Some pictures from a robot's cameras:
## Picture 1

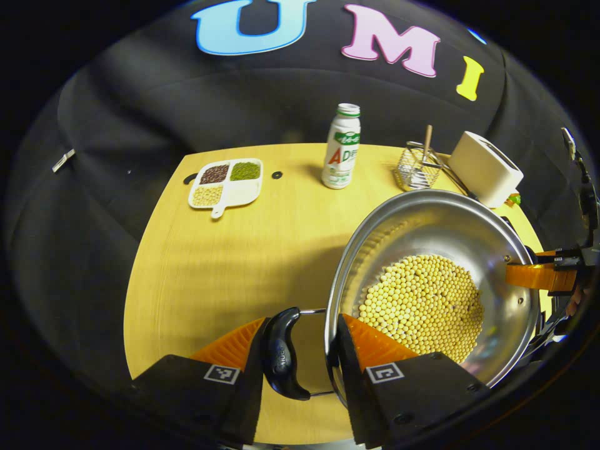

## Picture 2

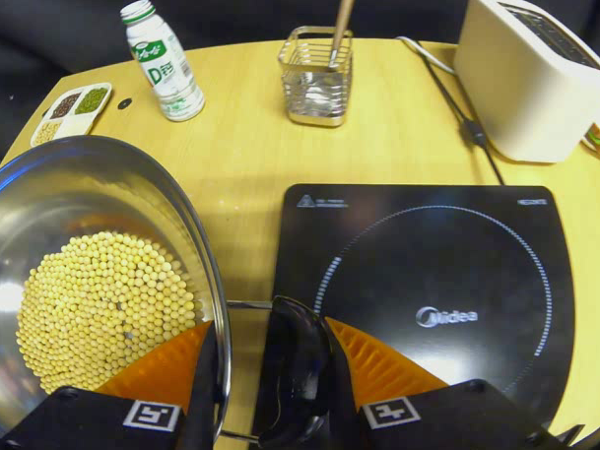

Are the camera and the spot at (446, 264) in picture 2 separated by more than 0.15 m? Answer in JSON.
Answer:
{"estimate": true}
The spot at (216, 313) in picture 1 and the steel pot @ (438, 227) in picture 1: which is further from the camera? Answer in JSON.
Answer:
{"estimate": "spot at (216, 313) in picture 1"}
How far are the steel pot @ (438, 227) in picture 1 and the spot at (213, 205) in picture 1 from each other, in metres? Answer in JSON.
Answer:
{"estimate_m": 0.379}
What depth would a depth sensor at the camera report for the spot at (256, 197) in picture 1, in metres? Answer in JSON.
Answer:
{"estimate_m": 0.405}
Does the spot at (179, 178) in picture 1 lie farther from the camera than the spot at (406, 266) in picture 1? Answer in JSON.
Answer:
{"estimate": true}
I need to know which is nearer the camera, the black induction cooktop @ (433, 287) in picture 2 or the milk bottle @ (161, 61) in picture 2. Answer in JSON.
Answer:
{"estimate": "black induction cooktop"}
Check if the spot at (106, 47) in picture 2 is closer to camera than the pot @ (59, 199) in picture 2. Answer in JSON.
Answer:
{"estimate": false}
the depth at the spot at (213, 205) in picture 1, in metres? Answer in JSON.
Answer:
{"estimate_m": 0.364}
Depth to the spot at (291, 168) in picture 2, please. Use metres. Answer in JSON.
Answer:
{"estimate_m": 0.367}
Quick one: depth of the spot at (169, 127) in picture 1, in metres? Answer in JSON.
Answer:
{"estimate_m": 0.419}
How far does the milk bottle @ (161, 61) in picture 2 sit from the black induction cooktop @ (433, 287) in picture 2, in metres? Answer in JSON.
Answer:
{"estimate_m": 0.408}
